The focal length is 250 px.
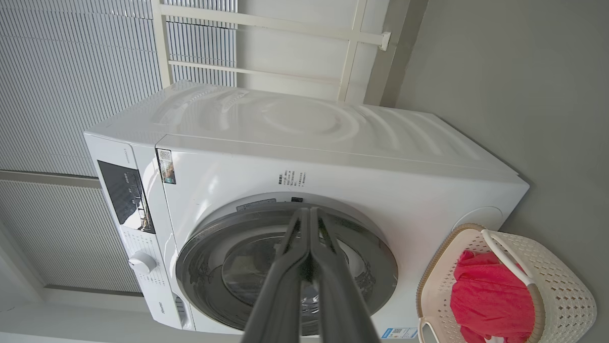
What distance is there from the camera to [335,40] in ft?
4.43

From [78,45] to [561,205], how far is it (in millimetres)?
2026

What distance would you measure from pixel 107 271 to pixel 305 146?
97.45 inches

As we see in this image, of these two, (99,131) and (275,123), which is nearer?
(99,131)

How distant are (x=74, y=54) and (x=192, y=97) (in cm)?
120.2

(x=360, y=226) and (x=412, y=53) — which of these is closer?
(x=360, y=226)

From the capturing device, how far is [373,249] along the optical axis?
0.48 m

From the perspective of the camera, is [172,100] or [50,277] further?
[50,277]

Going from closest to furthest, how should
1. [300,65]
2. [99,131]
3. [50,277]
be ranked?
[99,131] → [300,65] → [50,277]

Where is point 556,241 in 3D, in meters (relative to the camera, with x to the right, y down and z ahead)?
(0.473, 0.130, 0.442)

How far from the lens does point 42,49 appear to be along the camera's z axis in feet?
4.26

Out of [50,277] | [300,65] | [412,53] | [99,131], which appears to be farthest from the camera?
[50,277]

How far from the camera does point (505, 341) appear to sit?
1.369 ft

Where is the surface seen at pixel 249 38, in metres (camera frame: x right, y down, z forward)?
(-0.288, -0.691, 1.350)

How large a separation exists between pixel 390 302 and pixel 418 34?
1.09m

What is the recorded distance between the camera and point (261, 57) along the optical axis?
4.581 ft

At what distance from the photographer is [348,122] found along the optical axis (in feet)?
2.30

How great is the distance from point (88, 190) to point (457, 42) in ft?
7.39

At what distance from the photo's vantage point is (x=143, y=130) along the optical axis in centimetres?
46.3

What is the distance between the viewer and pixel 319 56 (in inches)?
54.91

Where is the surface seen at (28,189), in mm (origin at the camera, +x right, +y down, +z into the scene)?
(-1941, 121, 1623)

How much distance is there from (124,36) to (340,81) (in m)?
1.16

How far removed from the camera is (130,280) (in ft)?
6.71
